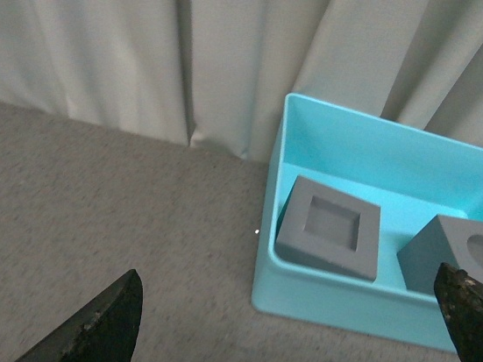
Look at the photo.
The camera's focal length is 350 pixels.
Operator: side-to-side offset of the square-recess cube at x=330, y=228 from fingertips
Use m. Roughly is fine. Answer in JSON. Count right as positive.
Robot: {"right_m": 0.06}
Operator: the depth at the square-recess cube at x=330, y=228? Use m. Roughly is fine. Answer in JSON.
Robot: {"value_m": 0.32}
